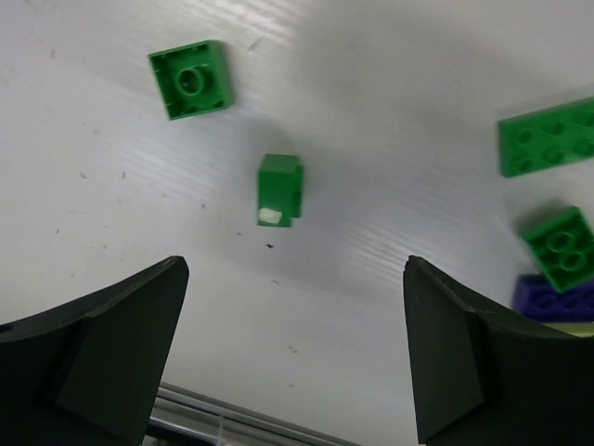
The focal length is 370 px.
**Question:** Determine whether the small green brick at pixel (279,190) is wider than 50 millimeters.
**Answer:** no

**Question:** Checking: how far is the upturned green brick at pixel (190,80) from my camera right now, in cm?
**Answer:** 18.2

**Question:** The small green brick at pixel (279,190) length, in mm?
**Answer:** 42

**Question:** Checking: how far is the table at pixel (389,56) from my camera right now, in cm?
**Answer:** 18.7

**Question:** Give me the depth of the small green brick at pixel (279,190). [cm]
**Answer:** 19.1

